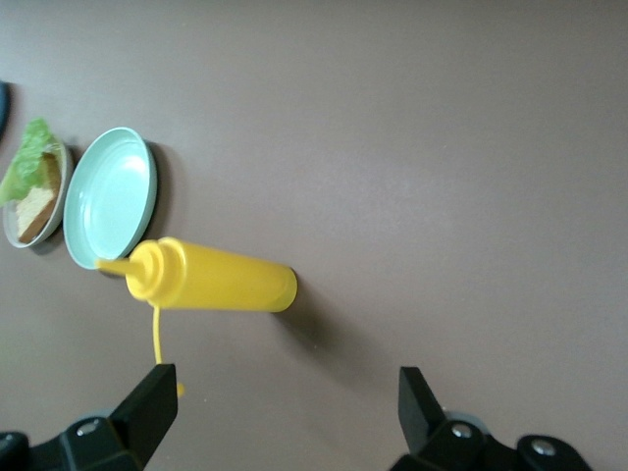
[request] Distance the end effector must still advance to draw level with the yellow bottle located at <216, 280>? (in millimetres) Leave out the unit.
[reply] 108
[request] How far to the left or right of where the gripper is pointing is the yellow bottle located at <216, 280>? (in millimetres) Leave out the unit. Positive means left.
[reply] +59
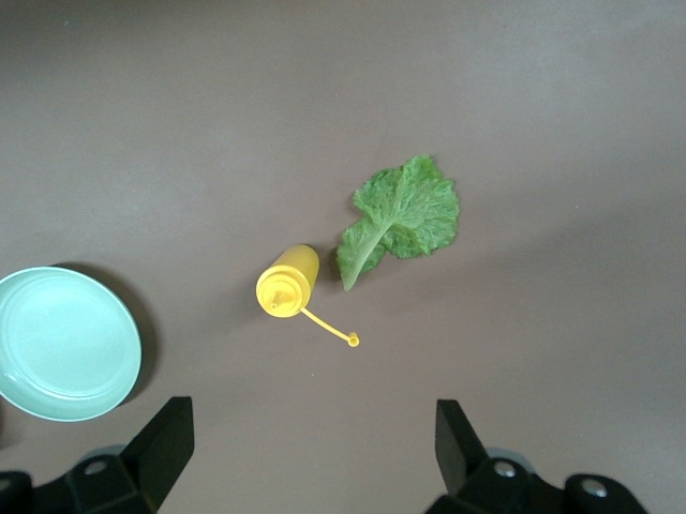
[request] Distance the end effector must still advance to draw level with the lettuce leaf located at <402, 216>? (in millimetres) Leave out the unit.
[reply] 315
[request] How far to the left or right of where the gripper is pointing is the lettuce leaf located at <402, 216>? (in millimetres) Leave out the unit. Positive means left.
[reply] -78
